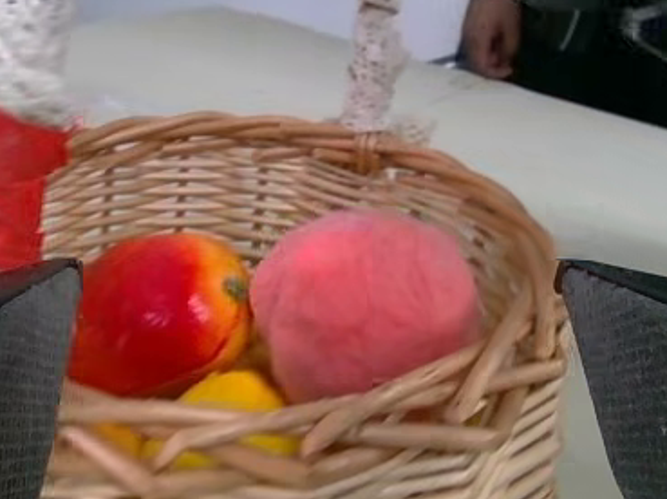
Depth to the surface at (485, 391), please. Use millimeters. Around 155mm.
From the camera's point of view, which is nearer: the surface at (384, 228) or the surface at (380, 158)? The surface at (384, 228).
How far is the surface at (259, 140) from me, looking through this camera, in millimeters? Around 295mm.
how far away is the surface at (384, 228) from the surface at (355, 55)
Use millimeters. Around 98mm.
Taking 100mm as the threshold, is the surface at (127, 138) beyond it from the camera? Yes.
